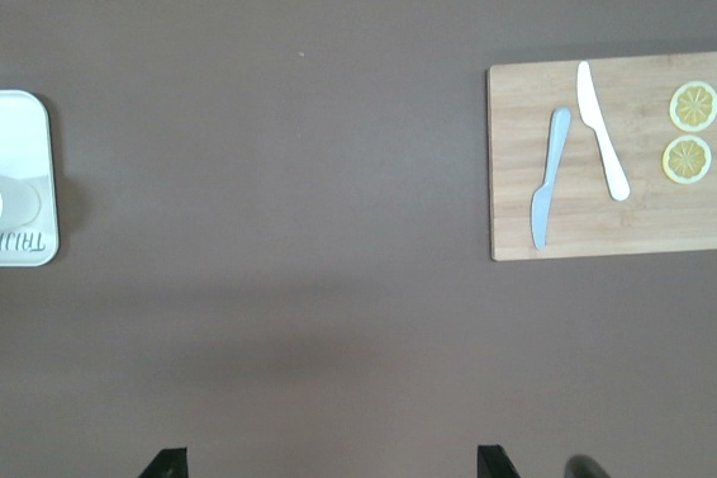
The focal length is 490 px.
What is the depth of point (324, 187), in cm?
62.7
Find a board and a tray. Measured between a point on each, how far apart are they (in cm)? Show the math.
Board: pixel (623, 211), depth ≈ 61.7 cm
Tray: pixel (6, 127), depth ≈ 61.8 cm
Difference in the image plane ≈ 79.1 cm
Depth difference = 61.8 − 61.7 = 0.1 cm
Straight-line distance = √(difference in the image plane² + depth difference²) = √(79.1² + 0.1²) = 79.1 cm
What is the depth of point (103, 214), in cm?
63.6
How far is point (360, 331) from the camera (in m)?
0.651
